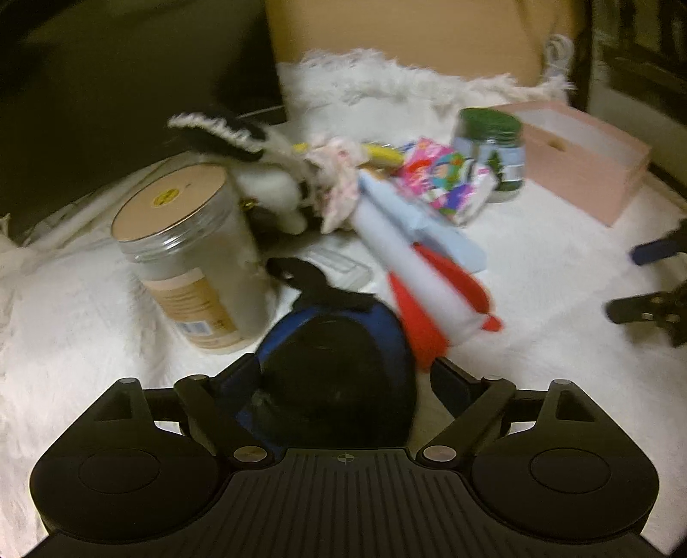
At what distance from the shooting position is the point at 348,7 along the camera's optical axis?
1.016 ft

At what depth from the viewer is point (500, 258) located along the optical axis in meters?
0.23

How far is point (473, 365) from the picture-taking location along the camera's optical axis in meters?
0.17

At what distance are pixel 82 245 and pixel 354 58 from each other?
389 mm

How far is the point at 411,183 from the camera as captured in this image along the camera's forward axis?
0.946 feet

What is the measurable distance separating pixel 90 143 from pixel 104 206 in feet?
0.26

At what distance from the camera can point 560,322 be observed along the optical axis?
0.18 meters

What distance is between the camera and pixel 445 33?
356mm

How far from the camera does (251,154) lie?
0.496 ft

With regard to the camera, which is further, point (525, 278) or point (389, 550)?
point (525, 278)

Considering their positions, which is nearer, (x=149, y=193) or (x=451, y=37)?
(x=149, y=193)

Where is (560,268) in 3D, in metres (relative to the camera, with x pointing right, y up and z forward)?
(0.173, 0.010, 0.219)

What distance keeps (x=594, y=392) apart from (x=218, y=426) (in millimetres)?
199

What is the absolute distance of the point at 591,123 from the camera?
343mm

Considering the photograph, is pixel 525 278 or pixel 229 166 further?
pixel 525 278

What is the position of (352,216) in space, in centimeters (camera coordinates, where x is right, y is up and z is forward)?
(0.4, 4.6, 22.6)

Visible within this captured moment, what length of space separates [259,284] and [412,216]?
0.10 meters

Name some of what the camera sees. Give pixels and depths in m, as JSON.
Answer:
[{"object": "rocket-shaped soft toy", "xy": [424, 274], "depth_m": 0.185}]
